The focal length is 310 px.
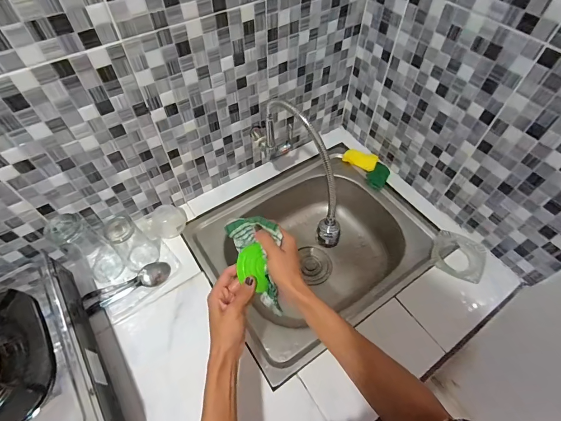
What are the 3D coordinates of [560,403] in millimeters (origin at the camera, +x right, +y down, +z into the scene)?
(666, 459, 760)

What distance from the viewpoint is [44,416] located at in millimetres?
454

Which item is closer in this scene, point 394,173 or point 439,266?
point 439,266

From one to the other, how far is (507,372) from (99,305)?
102.6 cm

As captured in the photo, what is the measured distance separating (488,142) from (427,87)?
159 mm

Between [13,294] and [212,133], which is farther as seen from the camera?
[212,133]

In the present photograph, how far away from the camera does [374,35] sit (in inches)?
26.72

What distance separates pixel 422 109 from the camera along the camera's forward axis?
669 millimetres

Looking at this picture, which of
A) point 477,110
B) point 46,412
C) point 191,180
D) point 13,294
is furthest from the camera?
point 191,180

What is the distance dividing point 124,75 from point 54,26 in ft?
0.342

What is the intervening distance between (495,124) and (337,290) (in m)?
0.503

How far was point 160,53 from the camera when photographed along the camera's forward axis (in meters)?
0.493

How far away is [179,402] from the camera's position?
54.1 centimetres

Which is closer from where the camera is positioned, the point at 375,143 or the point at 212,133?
the point at 212,133

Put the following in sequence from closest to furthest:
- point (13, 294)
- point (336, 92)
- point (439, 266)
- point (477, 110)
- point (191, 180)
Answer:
point (13, 294), point (477, 110), point (439, 266), point (191, 180), point (336, 92)

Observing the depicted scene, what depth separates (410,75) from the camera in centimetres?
65.7

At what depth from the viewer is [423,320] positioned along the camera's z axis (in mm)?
615

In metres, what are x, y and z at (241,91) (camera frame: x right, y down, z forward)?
(-0.079, -0.243, 0.635)

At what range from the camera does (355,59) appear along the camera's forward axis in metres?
0.753

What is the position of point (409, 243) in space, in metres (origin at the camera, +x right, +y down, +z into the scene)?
(0.299, 0.077, 0.735)

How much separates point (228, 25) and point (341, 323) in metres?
0.506

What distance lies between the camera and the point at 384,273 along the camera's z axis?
771mm

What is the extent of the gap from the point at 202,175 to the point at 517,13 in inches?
25.08
